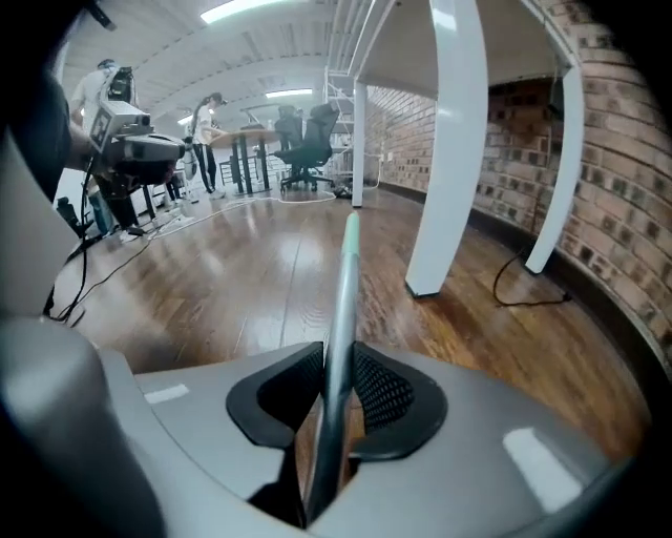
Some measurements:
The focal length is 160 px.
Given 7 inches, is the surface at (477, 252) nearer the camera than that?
nope
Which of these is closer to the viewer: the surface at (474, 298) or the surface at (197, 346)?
the surface at (197, 346)
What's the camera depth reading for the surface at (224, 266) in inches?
14.6 inches
